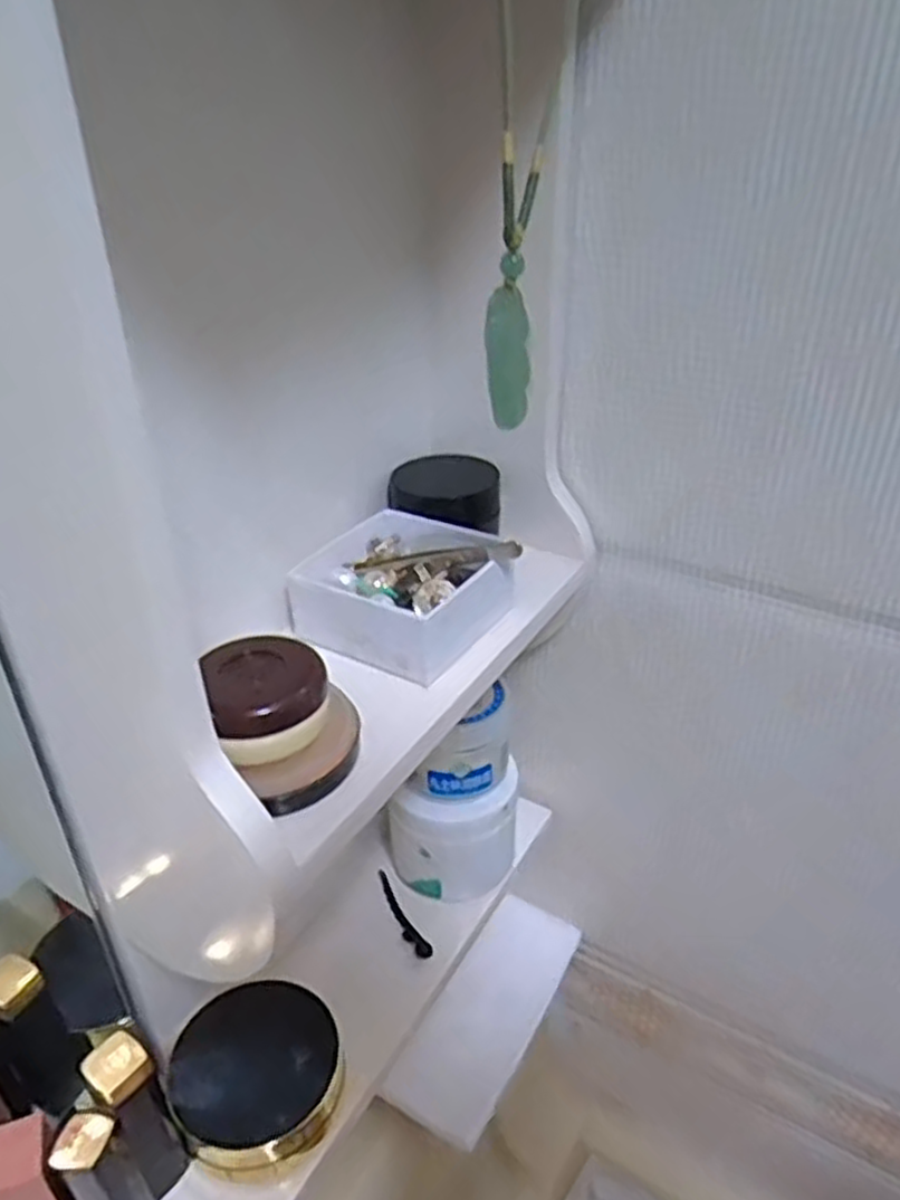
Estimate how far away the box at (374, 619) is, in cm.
34.8
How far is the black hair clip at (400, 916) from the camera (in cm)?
44.7
